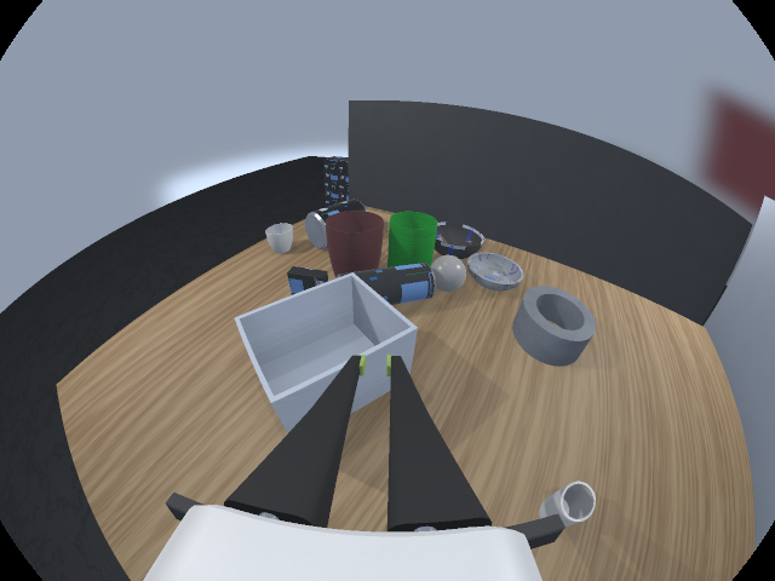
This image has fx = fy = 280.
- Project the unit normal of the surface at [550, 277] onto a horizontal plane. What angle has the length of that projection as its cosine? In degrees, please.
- 90 degrees
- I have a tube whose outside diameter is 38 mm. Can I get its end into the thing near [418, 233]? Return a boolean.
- True
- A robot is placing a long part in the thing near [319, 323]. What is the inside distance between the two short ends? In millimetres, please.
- 133 mm
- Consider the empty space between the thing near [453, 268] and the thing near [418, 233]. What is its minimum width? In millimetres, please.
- 6 mm
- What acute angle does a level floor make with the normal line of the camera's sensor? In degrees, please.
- 37 degrees
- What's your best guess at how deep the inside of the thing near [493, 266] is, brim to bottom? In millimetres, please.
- 24 mm
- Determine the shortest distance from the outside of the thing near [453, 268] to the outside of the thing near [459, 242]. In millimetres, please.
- 43 mm
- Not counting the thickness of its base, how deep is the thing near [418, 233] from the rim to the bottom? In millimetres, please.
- 91 mm
